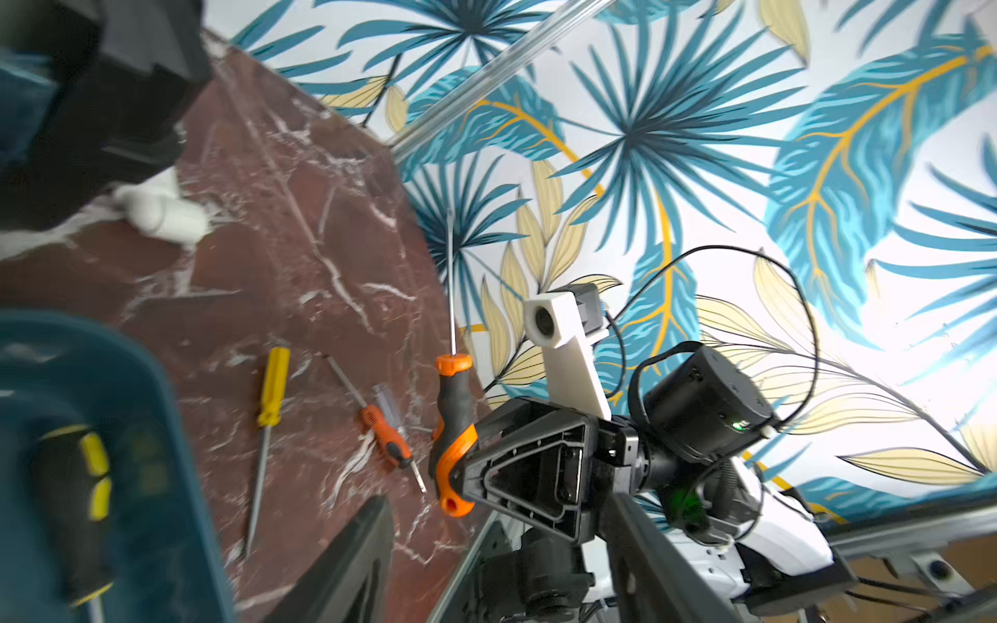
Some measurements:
[INFO] the yellow screwdriver seen at (273, 388) from gripper fingertips (mm): 295
